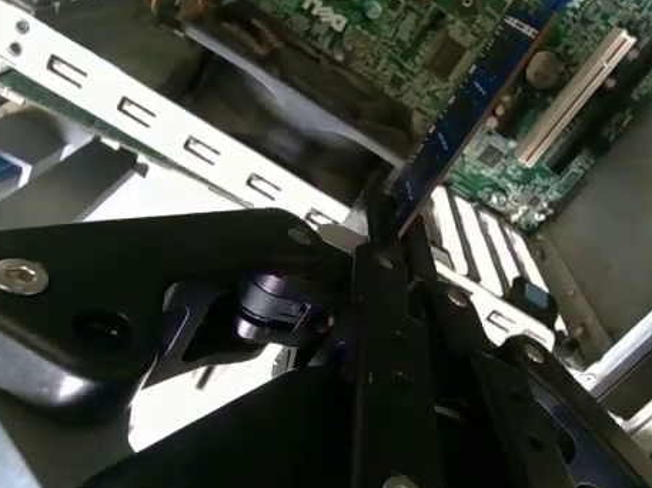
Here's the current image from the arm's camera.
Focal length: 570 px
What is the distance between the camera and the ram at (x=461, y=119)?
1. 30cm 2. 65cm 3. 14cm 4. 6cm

3. 14cm

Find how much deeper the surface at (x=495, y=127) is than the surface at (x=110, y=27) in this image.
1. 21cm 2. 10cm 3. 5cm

2. 10cm

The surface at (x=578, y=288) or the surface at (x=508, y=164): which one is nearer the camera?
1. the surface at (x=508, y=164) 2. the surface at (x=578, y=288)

2. the surface at (x=578, y=288)

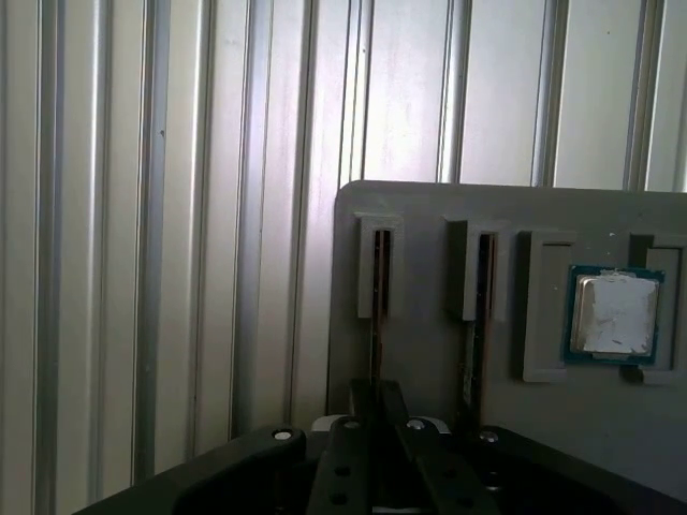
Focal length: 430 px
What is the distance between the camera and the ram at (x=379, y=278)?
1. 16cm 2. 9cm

1. 16cm

